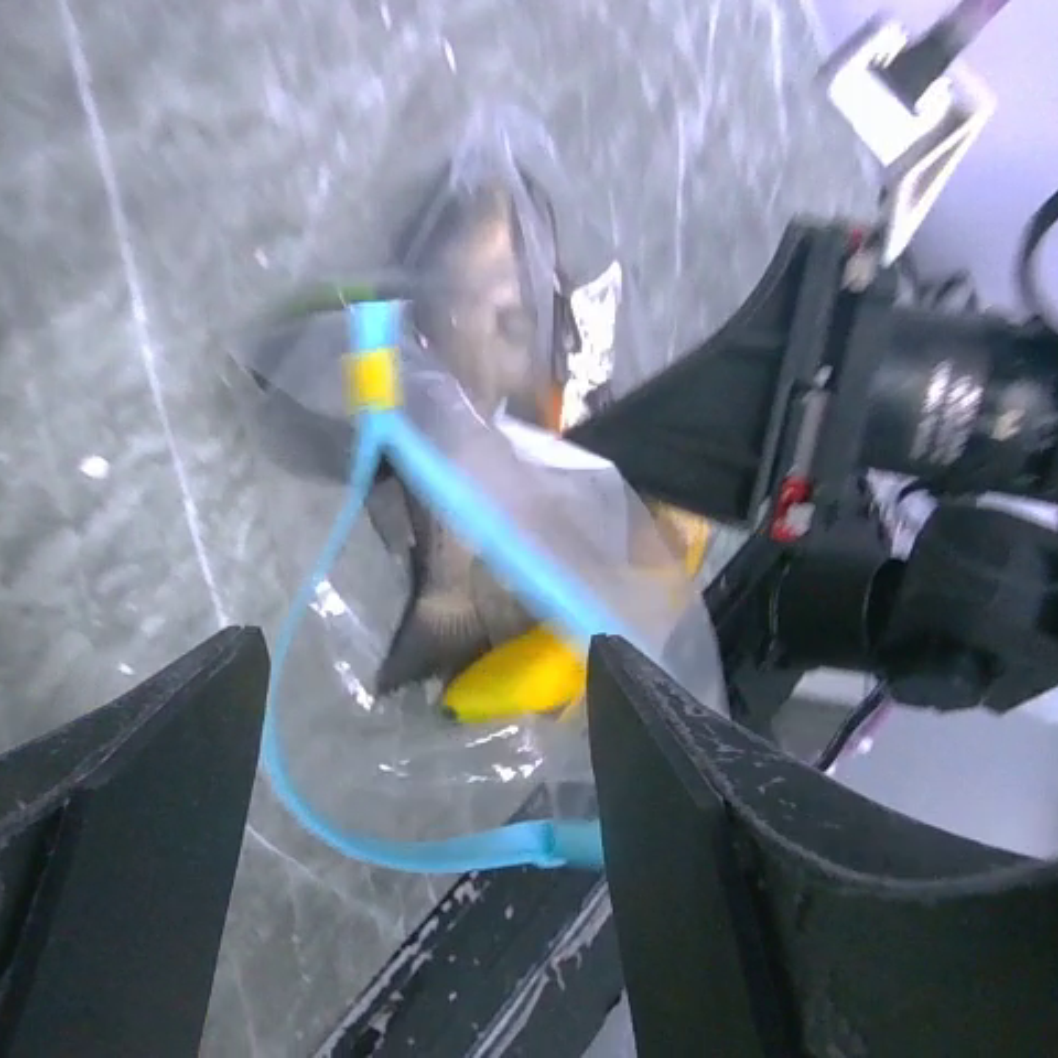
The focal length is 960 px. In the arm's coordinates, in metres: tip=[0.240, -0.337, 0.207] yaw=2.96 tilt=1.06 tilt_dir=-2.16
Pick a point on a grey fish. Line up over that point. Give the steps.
Grey fish: at (488, 314)
Spot straight below the gripper: (89, 606)
Gap right in the picture: about 0.130 m
Gap up in the picture: about 0.109 m
Picture right, in the arm's axes = (cos(yaw), sin(yaw)) = (cos(2.96), sin(2.96)) = (-0.984, 0.181)
Picture up, in the arm's axes = (-sin(yaw), cos(yaw)) = (-0.181, -0.984)
Move = gap right * picture right + gap up * picture up = 0.130 * (-0.984, 0.181) + 0.109 * (-0.181, -0.984) = (-0.148, -0.084) m
Target = tip + move = (0.240, -0.337) + (-0.148, -0.084) = (0.092, -0.421) m
Distance to move = sqrt((-0.148)^2 + (-0.084)^2) = 0.170 m
Lined up before moving (within 0.02 m)? 0.170 >= 0.02, so no
